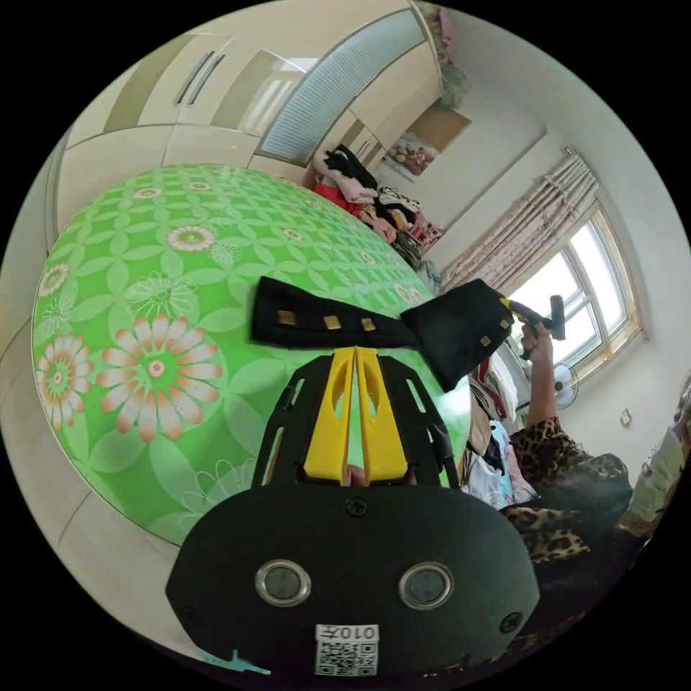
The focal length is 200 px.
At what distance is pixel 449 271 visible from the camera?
5.721ft

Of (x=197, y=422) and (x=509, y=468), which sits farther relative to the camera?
(x=509, y=468)

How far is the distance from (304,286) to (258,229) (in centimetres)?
16.4

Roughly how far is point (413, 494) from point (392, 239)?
186.3cm

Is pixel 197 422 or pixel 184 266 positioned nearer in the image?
pixel 197 422

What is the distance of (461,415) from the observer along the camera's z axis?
15.61 inches

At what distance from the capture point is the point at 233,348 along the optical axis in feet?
0.61

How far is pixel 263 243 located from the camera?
0.31 m

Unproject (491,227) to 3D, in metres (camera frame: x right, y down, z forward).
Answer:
(1.346, -1.181, 1.394)

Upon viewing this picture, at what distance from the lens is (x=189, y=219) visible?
23.1cm

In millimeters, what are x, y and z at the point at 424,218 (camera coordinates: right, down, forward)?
(779, -1369, 1713)

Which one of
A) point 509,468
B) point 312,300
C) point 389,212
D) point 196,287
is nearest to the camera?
point 196,287

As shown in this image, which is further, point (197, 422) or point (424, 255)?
point (424, 255)

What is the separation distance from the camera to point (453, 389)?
408 mm

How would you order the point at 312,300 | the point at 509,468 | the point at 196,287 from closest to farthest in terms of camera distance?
the point at 196,287 < the point at 312,300 < the point at 509,468

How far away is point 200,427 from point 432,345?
417 mm

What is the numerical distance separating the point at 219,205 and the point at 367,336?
0.40 metres

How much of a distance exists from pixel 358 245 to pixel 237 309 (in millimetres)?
504

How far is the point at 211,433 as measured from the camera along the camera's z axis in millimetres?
135

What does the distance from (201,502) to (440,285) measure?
2.11 metres

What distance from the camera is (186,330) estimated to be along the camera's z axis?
0.16 m

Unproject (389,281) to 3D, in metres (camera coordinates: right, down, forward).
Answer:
(0.119, -0.208, 0.558)

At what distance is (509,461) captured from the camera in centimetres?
107.6
